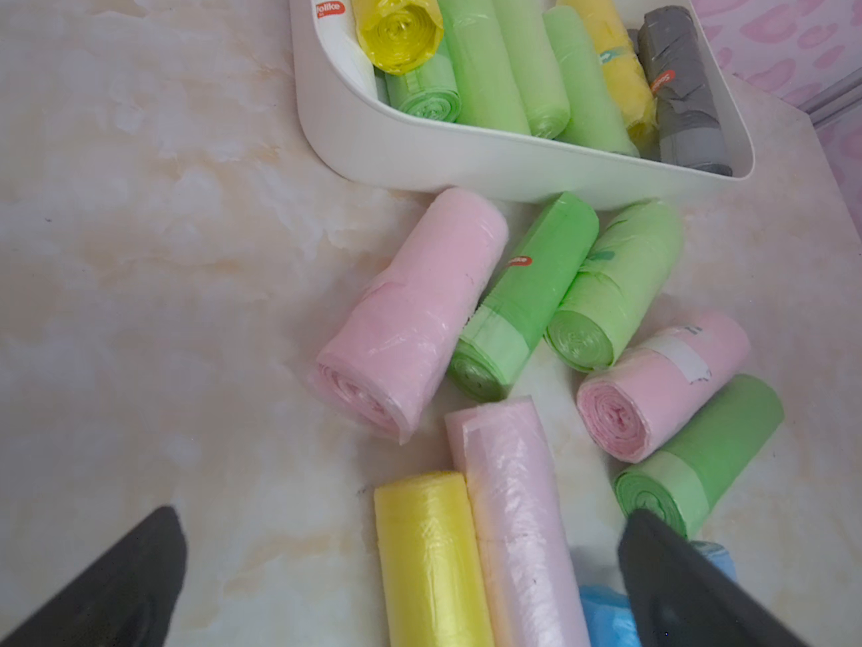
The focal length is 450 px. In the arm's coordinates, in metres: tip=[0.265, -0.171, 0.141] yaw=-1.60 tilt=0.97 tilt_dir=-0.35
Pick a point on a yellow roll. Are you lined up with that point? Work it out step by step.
Yellow roll: at (427, 572)
Where the gripper would land, going straight down: (279, 511)
Offset right in the image ≈ 0.052 m
Offset up in the image ≈ -0.020 m
Image right, in the arm's axes = (cos(yaw), sin(yaw)) = (cos(-1.60), sin(-1.60)) = (-0.029, -1.000)
Image up, in the arm's axes = (-sin(yaw), cos(yaw)) = (1.000, -0.029)
Move = offset right × image right + offset up × image up = 0.052 × (-0.029, -1.000) + (-0.020) × (1.000, -0.029) = (-0.022, -0.051) m
Goal = tip + move = (0.265, -0.171) + (-0.022, -0.051) = (0.243, -0.222) m
Distance to move = √((-0.022)² + (-0.051)²) = 0.056 m
Lined up (within 0.02 m)? 0.056 ≥ 0.02, so no
